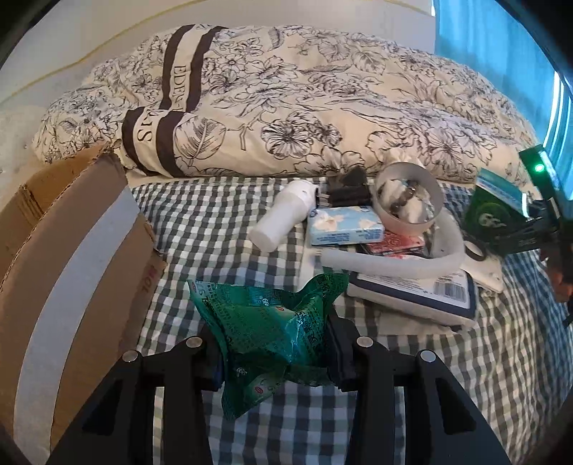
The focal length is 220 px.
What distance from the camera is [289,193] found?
0.24 m

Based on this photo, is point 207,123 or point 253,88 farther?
point 253,88

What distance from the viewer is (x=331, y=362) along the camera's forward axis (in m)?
0.08

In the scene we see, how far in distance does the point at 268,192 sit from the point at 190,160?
137 millimetres

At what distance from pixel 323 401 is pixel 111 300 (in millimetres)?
174

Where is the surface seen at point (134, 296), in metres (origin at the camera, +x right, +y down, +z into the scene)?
(-0.125, 0.045, 0.159)

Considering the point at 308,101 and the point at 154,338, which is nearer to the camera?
the point at 154,338

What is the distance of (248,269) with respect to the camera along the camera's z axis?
0.21 metres

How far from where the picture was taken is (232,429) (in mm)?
115

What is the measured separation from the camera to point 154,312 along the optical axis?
187mm

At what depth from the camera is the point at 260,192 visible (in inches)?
11.50

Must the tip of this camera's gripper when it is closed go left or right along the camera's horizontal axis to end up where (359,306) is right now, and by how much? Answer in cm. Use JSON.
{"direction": "right", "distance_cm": 7.2}

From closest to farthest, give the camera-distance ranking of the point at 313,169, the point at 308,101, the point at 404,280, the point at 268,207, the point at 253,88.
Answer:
the point at 404,280 < the point at 268,207 < the point at 313,169 < the point at 308,101 < the point at 253,88

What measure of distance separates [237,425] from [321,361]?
0.10 m

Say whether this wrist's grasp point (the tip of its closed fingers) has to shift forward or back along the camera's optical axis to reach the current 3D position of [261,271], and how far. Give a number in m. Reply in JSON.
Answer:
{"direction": "forward", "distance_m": 0.082}

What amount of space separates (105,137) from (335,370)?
0.49 metres

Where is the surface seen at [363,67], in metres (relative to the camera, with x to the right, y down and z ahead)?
(0.208, -0.433, 0.379)

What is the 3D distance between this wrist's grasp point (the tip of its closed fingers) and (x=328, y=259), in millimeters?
72

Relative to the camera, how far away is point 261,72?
422mm

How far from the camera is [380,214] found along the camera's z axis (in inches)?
8.32

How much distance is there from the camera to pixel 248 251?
22.9 cm

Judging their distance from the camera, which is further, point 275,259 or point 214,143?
point 214,143

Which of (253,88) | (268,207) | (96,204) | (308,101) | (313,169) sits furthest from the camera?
(253,88)

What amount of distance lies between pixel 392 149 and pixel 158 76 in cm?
61.6

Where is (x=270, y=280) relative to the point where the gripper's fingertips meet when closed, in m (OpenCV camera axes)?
(-0.008, -0.001, 0.075)

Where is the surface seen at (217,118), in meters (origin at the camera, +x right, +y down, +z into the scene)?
(-0.101, -0.208, 0.311)

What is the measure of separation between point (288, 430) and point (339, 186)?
9.94 inches
